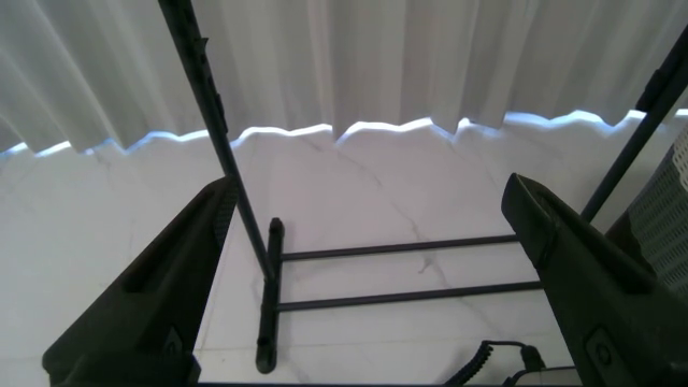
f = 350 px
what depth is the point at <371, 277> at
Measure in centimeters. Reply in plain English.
Along the camera's viewing axis, the point at <371, 277> is 87.9 cm out.

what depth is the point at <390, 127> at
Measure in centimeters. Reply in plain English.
Along the camera's viewing axis, the point at <390, 127> is 134.2 cm out.

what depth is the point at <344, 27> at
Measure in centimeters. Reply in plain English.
Along the camera's viewing axis, the point at <344, 27> is 108.2 cm out.

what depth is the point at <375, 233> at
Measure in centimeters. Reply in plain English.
Along the camera's viewing axis, the point at <375, 233> is 98.3 cm out.

